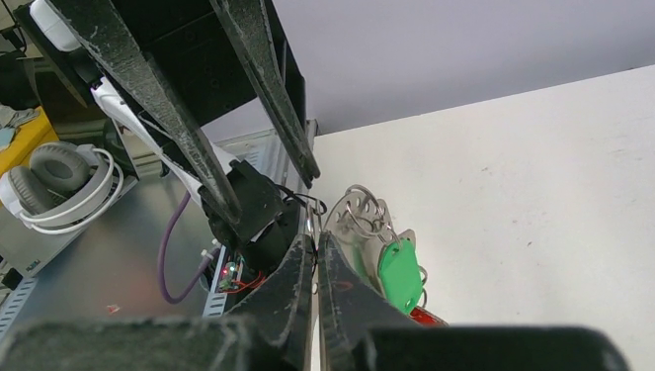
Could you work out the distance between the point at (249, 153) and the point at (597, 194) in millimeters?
538
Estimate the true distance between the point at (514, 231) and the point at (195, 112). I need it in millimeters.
410
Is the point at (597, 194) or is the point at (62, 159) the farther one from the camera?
point at (62, 159)
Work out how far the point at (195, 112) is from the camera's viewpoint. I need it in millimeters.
213
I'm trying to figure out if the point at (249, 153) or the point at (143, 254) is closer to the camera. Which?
point at (143, 254)
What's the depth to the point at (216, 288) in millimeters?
561
